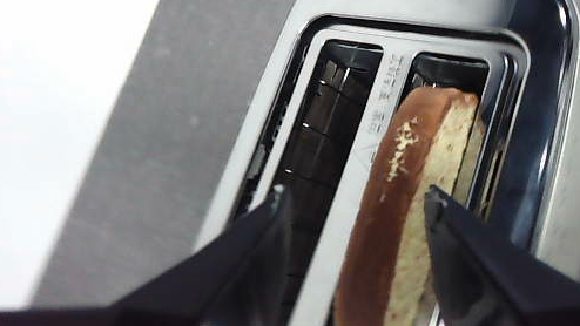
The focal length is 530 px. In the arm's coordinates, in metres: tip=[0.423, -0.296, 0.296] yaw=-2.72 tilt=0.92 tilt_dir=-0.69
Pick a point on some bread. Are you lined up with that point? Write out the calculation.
Bread: pixel (411, 214)
Spot straight below the gripper: (575, 293)
Error right in the picture ≈ -0.008 m
Error up in the picture ≈ 0.008 m
Picture right, in the arm's axes = (cos(yaw), sin(yaw)) = (cos(-2.72), sin(-2.72)) = (-0.912, -0.409)
Picture up, in the arm's axes = (-sin(yaw), cos(yaw)) = (0.409, -0.912)
Move = error right × picture right + error up × picture up = -0.008 × (-0.912, -0.409) + 0.008 × (0.409, -0.912) = (0.011, -0.004) m
Goal = tip + move = (0.423, -0.296) + (0.011, -0.004) = (0.434, -0.300) m
Distance to move = √(0.011² + (-0.004)²) = 0.012 m
Lined up (within 0.02 m)? 0.012 < 0.02, so yes
